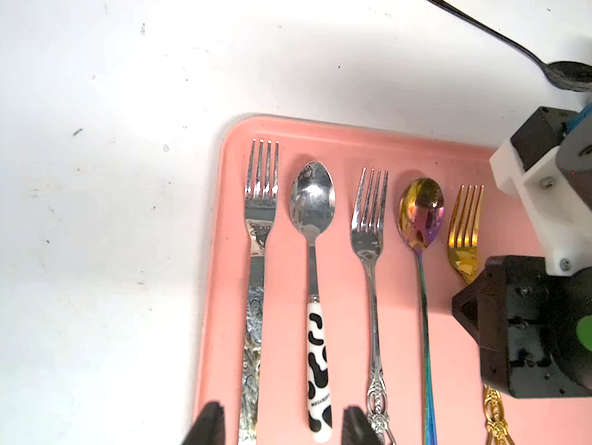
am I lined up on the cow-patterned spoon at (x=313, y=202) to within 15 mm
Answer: No.
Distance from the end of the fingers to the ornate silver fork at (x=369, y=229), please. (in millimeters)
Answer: 209
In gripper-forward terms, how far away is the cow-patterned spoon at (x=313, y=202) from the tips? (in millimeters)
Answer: 185
